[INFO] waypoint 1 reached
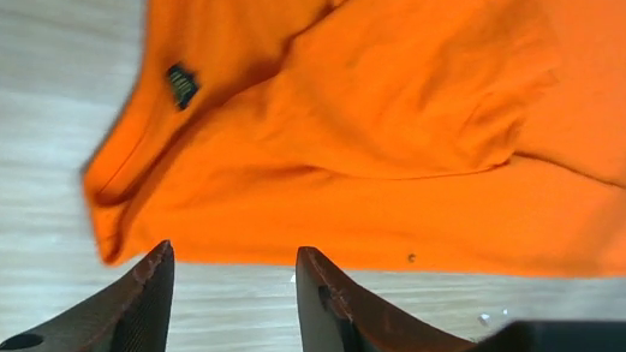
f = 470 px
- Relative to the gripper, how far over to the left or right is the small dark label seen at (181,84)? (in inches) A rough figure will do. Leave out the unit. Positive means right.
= -1
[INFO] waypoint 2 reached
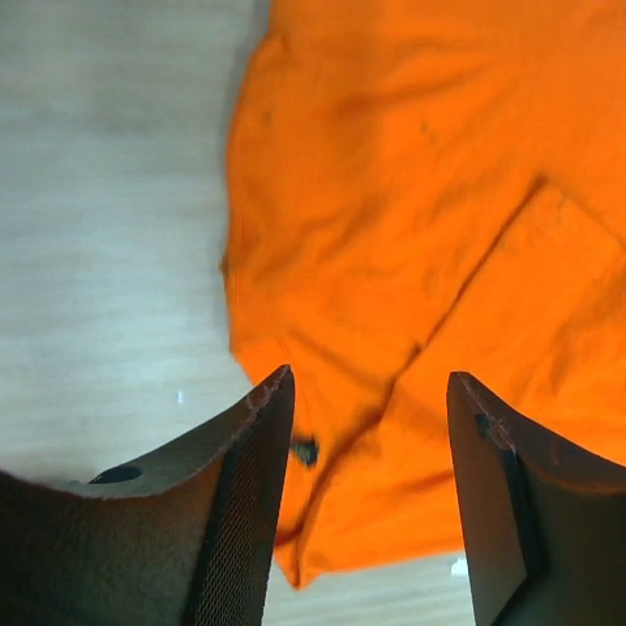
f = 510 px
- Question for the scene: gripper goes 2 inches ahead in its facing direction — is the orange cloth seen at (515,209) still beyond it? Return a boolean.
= true
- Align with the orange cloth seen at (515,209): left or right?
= right
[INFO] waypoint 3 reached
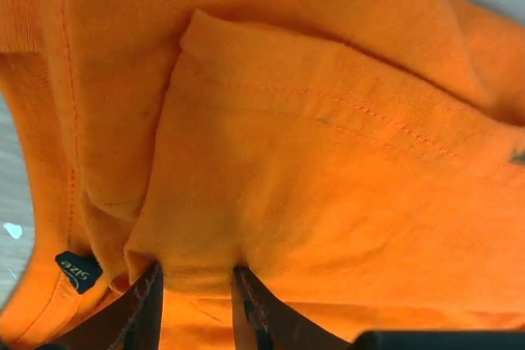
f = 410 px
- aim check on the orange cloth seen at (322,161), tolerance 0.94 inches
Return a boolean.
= false
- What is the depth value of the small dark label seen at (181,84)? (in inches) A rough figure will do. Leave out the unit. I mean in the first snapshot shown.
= 8
